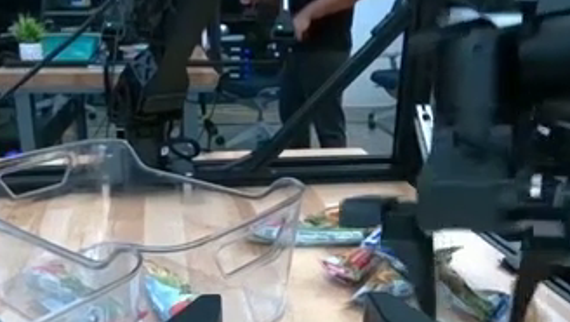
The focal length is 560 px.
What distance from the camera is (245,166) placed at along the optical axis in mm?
776

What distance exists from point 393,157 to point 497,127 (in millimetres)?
480

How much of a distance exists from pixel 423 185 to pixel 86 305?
20.4cm

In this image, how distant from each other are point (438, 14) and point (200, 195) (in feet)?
1.364

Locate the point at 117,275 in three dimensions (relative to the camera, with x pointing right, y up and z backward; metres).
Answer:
(-0.101, -0.069, -0.326)

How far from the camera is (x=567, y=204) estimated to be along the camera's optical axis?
0.348 meters

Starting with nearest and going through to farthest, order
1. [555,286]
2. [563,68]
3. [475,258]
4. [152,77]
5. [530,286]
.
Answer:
1. [563,68]
2. [530,286]
3. [555,286]
4. [475,258]
5. [152,77]

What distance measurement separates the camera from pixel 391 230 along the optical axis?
15.46 inches

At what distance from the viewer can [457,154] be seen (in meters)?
0.350

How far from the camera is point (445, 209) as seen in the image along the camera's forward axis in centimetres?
33.2

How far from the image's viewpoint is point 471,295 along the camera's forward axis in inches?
18.45

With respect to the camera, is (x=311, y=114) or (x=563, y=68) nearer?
(x=563, y=68)

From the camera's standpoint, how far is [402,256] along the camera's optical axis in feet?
1.303

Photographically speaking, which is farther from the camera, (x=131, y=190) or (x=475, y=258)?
(x=131, y=190)

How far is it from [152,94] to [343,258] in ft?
1.043

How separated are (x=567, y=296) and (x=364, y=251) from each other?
0.182 meters

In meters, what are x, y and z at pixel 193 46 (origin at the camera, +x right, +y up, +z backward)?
(-0.105, 0.128, -0.648)

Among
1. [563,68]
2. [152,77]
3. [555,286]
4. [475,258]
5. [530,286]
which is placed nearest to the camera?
[563,68]

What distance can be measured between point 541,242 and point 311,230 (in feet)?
0.933

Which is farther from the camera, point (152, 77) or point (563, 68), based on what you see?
point (152, 77)

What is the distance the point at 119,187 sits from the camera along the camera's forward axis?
0.725 m

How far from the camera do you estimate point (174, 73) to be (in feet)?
2.202

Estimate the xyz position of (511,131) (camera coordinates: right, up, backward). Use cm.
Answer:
(13.8, 1.7, -35.9)
